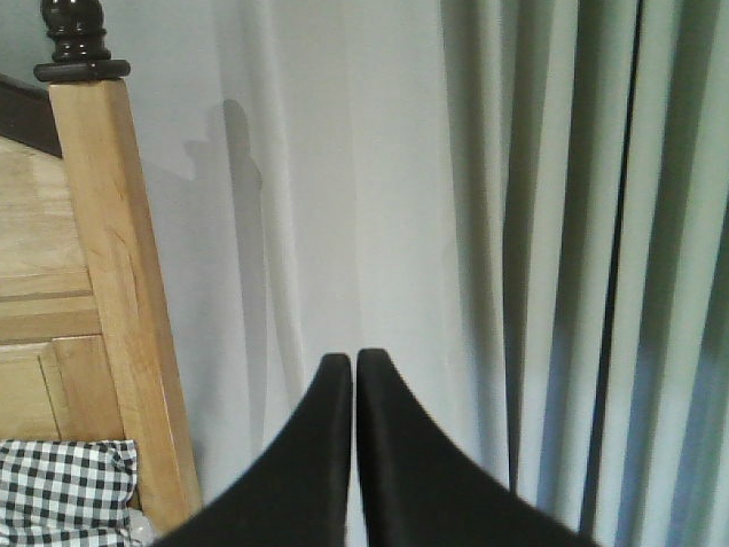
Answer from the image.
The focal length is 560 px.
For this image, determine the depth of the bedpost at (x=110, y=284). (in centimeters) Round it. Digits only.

65

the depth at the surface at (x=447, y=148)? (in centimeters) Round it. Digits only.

74

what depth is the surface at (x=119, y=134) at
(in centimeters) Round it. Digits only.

60

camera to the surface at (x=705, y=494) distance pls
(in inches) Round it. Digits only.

42

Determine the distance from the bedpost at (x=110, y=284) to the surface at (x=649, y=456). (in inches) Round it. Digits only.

37

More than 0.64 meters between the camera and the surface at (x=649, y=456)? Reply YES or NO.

YES.

